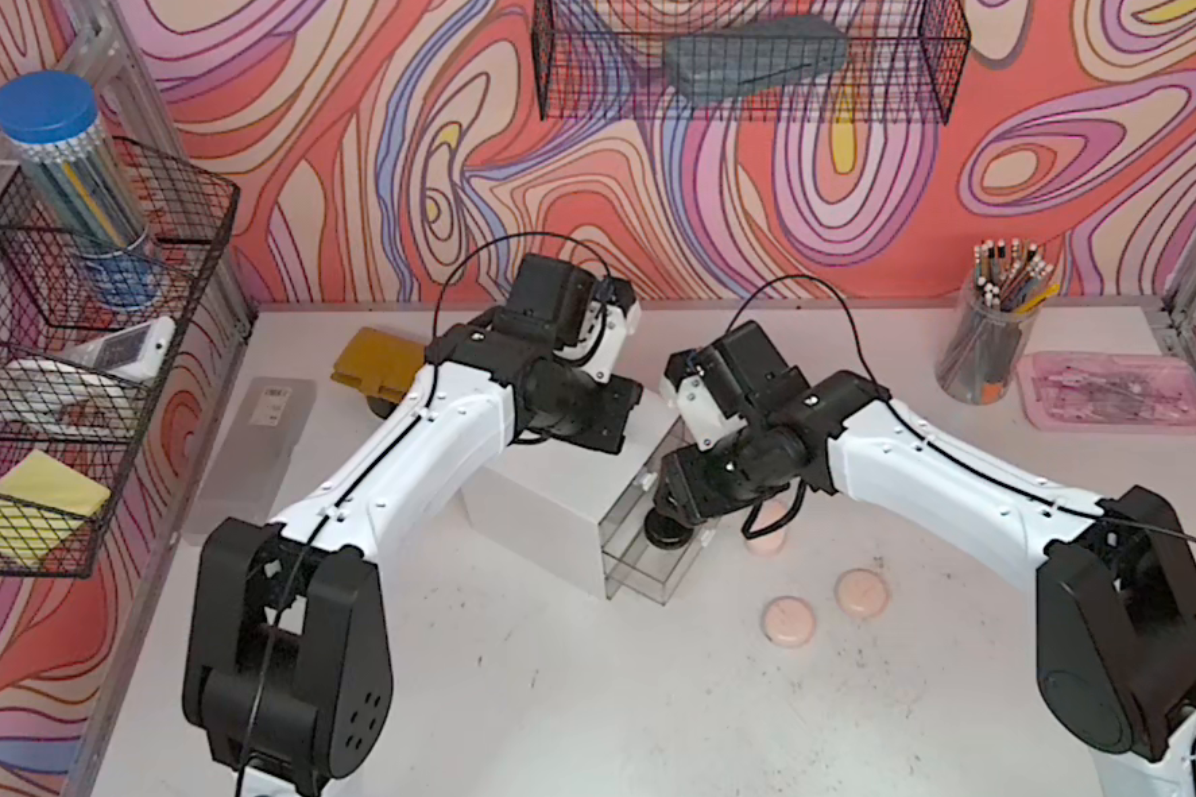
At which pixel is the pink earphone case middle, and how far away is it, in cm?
(863, 592), 95.6 cm
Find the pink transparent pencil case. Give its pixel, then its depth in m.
(1073, 391), 1.136 m
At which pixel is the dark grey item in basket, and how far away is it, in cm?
(775, 47), 89.5 cm
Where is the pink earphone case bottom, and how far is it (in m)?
(788, 621), 0.942 m
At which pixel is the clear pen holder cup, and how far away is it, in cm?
(987, 345), 108.4 cm
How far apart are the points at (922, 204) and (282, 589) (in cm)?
87.0
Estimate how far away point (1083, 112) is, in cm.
107.3
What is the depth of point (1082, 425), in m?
1.104
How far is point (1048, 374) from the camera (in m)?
1.137
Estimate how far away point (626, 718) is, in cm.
90.2
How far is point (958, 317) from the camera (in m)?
1.076
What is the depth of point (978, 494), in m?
0.594
